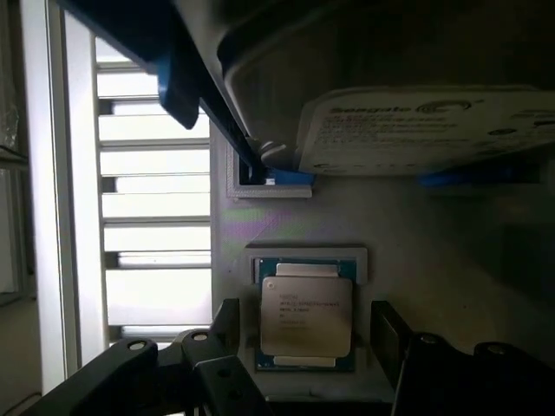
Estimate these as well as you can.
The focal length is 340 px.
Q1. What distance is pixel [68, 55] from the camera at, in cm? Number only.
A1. 17.6

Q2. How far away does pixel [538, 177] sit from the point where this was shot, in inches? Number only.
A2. 5.1

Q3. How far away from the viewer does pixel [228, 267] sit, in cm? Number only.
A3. 17.0

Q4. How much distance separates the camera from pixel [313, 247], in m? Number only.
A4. 0.161

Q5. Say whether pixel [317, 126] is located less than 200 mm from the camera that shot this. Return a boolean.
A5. true

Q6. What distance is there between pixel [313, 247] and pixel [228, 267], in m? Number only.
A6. 0.043

